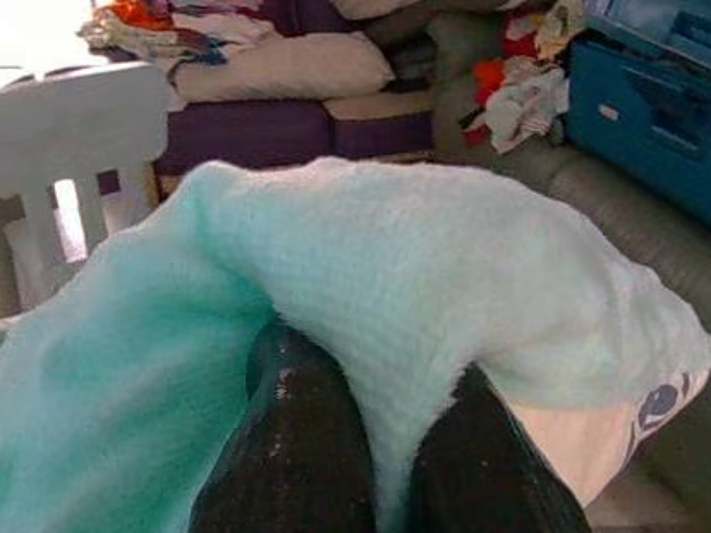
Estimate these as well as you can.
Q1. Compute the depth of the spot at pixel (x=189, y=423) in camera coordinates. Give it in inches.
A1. 3.8

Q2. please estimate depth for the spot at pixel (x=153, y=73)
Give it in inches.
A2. 50.1

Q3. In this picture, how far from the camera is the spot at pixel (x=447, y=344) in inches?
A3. 2.7

